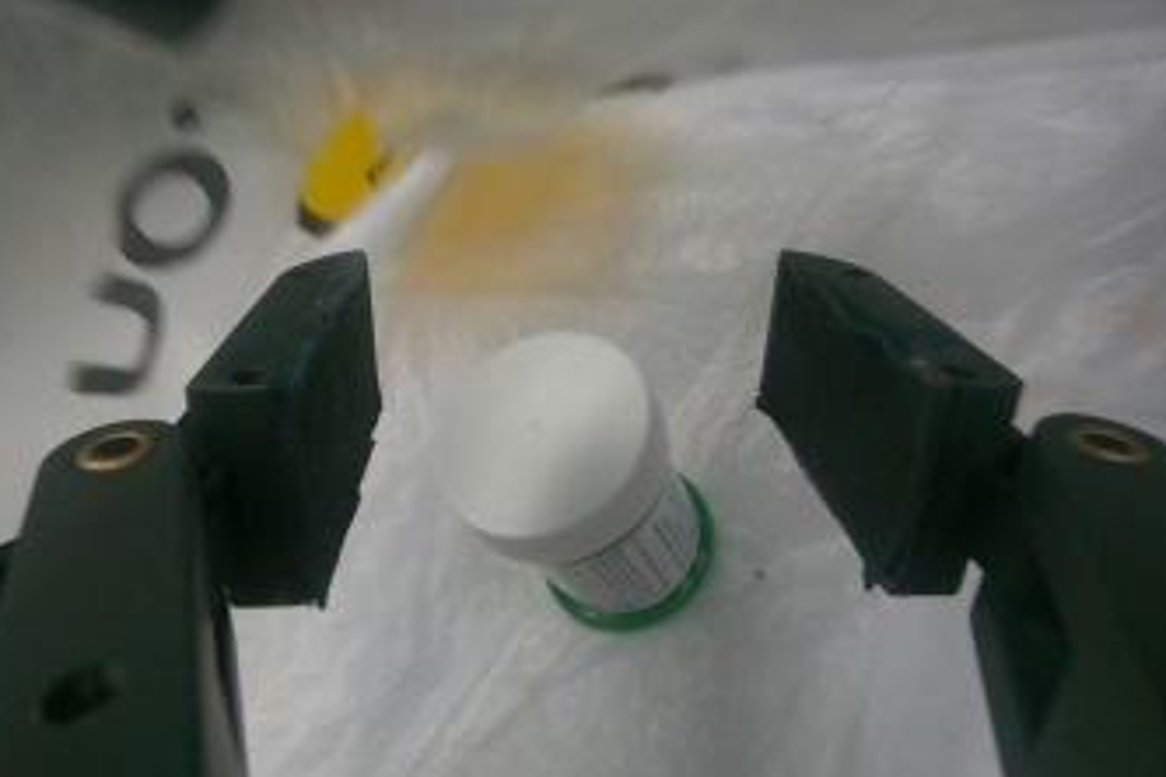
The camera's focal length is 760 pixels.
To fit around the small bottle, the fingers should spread 0.034 m.
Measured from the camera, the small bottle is 0.121 m away.
